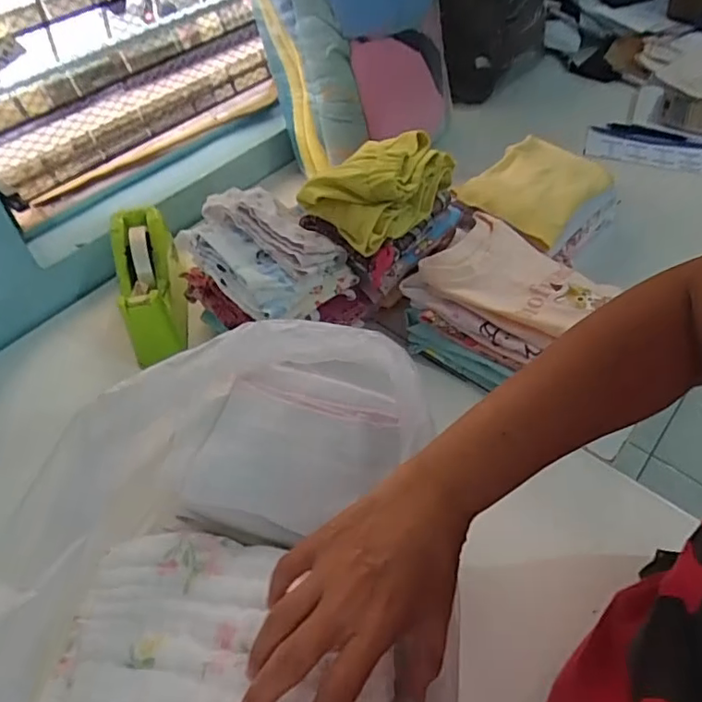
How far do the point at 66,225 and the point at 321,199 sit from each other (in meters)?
0.429

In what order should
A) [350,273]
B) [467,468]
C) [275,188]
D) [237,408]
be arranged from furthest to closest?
[275,188] → [350,273] → [237,408] → [467,468]

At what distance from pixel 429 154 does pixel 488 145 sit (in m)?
0.536

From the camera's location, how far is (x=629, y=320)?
1.092 feet

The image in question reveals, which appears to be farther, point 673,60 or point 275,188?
point 673,60

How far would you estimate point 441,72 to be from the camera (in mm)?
894

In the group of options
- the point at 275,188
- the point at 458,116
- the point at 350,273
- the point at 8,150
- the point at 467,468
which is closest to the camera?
the point at 467,468

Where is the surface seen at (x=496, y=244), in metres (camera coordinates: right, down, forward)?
(0.174, -0.128, 0.674)

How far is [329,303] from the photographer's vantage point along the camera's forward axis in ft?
2.189

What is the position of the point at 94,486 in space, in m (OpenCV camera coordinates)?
(-0.165, 0.087, 0.361)

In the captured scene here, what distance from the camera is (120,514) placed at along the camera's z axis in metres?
0.439

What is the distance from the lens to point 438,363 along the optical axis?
0.696m

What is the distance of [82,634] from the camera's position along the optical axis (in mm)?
365

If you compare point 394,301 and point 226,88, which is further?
point 226,88

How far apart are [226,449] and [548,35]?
1050 millimetres

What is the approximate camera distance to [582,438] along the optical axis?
343 mm

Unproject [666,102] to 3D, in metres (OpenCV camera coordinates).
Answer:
(0.571, -0.449, 1.017)

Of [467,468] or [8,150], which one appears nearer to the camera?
[467,468]

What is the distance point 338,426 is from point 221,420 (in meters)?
0.090

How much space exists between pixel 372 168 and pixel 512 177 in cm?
24.5

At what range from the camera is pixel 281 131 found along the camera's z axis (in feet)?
3.114

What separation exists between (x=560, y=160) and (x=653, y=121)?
34.8cm

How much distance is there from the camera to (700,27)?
1.087 metres
